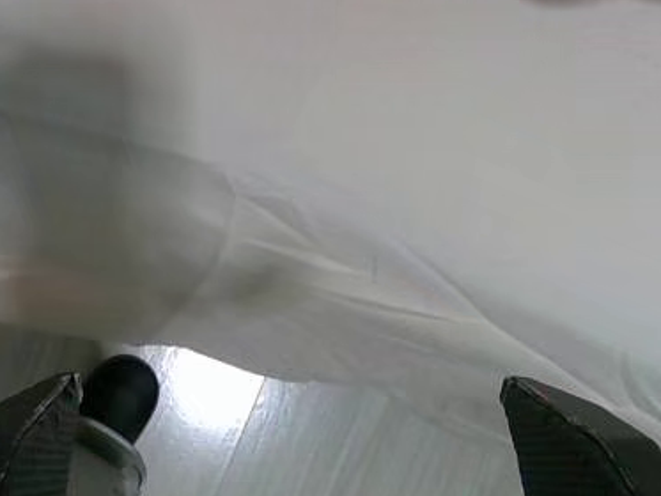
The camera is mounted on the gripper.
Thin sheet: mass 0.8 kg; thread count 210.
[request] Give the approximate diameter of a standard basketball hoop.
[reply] About 46 cm (18 inches)
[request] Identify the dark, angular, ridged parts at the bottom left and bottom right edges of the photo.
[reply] They are the fingers of the gripper.
[request] distance camera the draped sheet @ (x=380, y=206)
No need to be exact.
[reply] 24 centimetres
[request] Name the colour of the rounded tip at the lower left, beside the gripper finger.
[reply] The rounded tip is black.
[request] Tell me the distance between the camera and the point at (x=286, y=286). No need to be exact.
[reply] 27 centimetres
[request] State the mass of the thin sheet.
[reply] 0.8 kg
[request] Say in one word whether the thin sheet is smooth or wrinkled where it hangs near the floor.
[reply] Wrinkled
[request] What depth would a depth sensor at the camera report for the point at (x=381, y=52)? No need to be exact.
[reply] 23 centimetres
